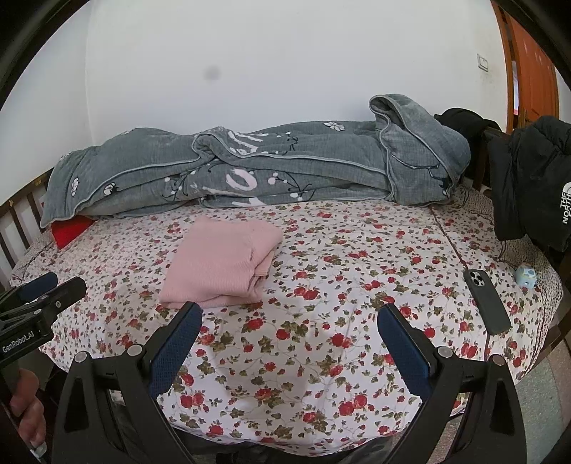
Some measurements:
**Question:** Please tell me the depth of pixel (342, 277) as seen from the camera.
**Answer:** approx. 36.7 centimeters

**Question:** Between pixel (321, 208) and pixel (263, 376), which is at greater depth?
**Answer:** pixel (321, 208)

**Question:** What's the camera depth reading for pixel (140, 360)?
**Answer:** approx. 6.0 centimeters

**Question:** Camera-to-pixel (322, 161) range?
**Answer:** approx. 60.7 centimeters

**Question:** closer to camera: pixel (262, 161) or pixel (323, 314)?
**Answer:** pixel (323, 314)

**Question:** Can you estimate how far pixel (342, 277) is from pixel (262, 161)?
**Answer:** approx. 44.5 centimeters

**Question:** I'd like to know the distance between pixel (322, 161) and pixel (263, 376).
**Answer:** approx. 55.8 centimeters

